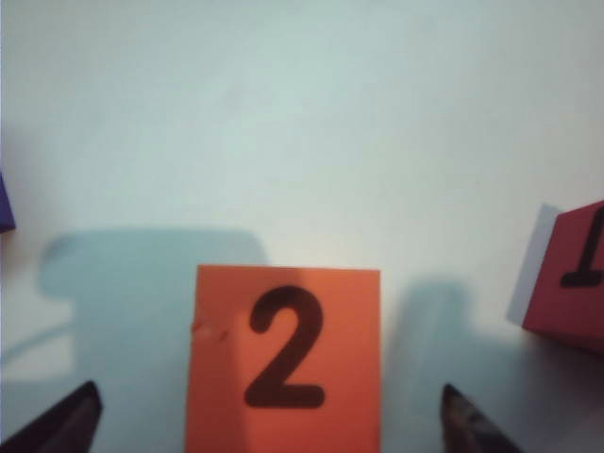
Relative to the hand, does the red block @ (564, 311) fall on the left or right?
Right

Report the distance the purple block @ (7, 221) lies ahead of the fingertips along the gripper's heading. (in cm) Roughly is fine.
8 cm

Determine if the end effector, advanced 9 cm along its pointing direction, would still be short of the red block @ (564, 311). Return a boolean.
False

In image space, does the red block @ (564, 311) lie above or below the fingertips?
Above

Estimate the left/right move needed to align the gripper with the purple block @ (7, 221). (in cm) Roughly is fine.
10 cm to the left

